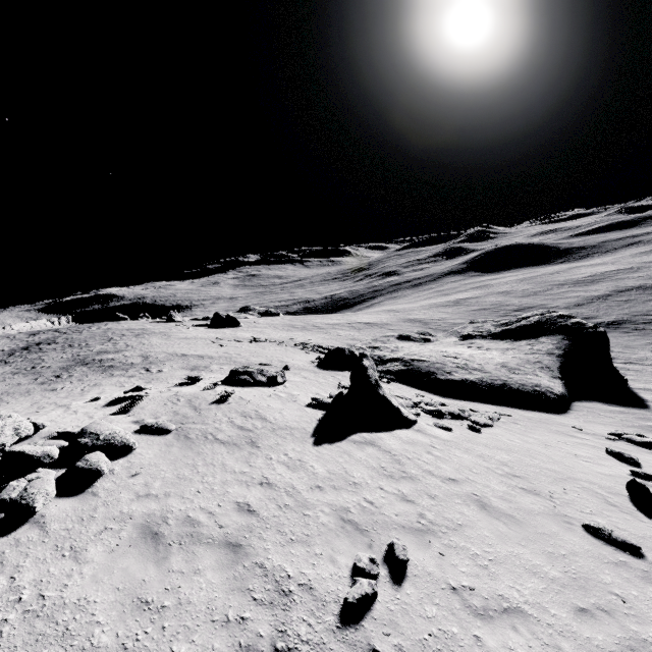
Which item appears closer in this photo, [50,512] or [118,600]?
[118,600]

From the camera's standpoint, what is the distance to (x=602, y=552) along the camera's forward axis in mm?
7797

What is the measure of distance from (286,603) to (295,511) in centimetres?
230

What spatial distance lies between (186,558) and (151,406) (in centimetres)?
869

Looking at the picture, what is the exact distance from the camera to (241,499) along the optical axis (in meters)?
8.23

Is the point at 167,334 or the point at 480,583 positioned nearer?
the point at 480,583

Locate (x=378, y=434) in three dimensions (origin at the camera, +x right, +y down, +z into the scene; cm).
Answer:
(208, 431, 1295)

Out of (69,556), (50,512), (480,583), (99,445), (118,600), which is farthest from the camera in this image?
(99,445)

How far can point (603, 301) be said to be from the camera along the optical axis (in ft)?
179

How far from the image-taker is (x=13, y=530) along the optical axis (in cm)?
652

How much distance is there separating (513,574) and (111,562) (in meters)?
8.09

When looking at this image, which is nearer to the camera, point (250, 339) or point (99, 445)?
point (99, 445)

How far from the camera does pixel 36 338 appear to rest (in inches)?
2200

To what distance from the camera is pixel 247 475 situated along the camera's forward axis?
9.23 metres

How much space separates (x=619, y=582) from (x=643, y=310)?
56.0 metres

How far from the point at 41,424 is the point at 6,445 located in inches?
58.6

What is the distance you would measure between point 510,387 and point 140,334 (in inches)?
1753

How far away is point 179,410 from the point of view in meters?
13.2

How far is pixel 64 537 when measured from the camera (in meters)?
6.52

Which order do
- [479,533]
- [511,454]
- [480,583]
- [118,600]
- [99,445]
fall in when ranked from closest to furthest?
1. [118,600]
2. [480,583]
3. [479,533]
4. [99,445]
5. [511,454]

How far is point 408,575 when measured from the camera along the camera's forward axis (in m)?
6.66

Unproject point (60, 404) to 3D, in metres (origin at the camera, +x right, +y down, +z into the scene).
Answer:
(-12.36, 3.68, 15.18)

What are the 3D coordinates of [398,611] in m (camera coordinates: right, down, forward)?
(1.32, 5.18, 5.91)
